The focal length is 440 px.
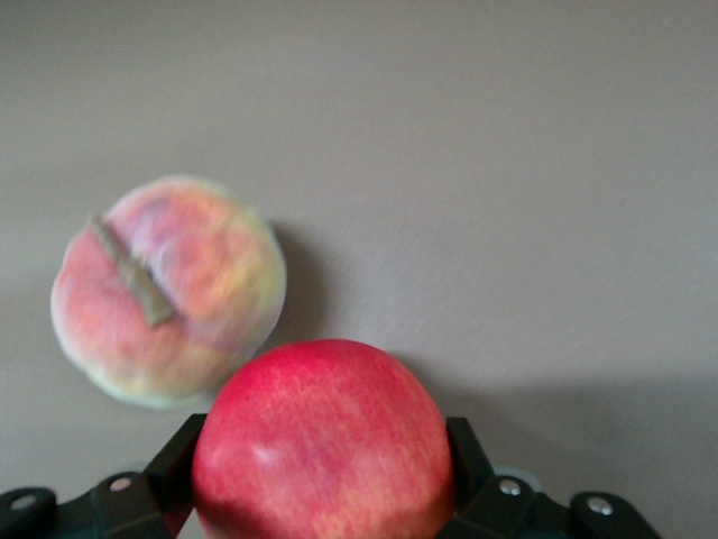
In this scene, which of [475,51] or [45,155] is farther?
[45,155]

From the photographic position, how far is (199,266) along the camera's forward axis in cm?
13.4

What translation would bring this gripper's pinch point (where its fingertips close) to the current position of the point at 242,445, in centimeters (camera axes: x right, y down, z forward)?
(-2.0, -1.5, -5.2)

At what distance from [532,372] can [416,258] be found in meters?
0.064

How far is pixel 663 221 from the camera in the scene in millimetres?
169

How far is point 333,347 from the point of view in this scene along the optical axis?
0.133 m

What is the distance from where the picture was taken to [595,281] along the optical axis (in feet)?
0.558

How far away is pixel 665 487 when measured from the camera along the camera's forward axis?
0.153m

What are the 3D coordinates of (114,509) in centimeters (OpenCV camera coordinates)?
(-5.7, 5.5, 9.9)

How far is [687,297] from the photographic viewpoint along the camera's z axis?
0.534ft

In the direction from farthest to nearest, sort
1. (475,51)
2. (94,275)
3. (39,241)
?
1. (39,241)
2. (475,51)
3. (94,275)

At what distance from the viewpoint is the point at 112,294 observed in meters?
0.133

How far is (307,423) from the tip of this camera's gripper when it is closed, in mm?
56

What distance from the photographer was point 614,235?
0.172 meters

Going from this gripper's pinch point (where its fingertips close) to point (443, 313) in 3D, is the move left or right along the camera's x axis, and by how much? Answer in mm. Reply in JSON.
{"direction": "right", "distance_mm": 45}

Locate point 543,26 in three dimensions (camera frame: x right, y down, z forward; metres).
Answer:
(0.082, -0.110, 0.194)

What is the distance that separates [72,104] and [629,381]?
0.305 metres

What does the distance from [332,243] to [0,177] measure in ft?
0.650

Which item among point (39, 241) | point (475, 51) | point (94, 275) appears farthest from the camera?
point (39, 241)

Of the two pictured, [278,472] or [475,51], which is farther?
[475,51]

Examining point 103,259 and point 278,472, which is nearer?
point 278,472

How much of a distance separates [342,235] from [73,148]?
162mm

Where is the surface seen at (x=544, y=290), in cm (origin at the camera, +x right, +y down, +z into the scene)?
(7.3, 0.8, 17.3)

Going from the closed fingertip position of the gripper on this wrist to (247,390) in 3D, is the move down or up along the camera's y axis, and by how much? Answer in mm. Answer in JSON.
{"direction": "up", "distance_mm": 26}

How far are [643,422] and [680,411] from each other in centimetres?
1.3

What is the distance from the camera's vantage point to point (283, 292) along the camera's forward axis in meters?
0.164

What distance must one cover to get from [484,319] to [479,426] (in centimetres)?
4.2
